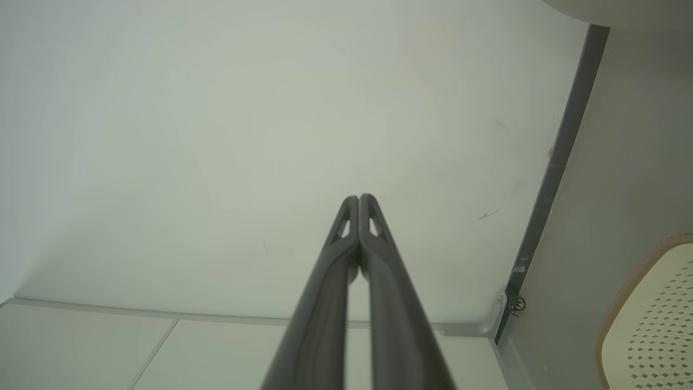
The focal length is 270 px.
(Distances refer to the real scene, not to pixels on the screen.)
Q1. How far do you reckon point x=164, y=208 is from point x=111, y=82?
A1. 14.1 in.

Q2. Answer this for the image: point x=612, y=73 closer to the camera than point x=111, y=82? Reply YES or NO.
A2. YES.

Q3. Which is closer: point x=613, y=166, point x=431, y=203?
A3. Point x=613, y=166.

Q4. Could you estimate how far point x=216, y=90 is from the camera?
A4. 25.7 in.

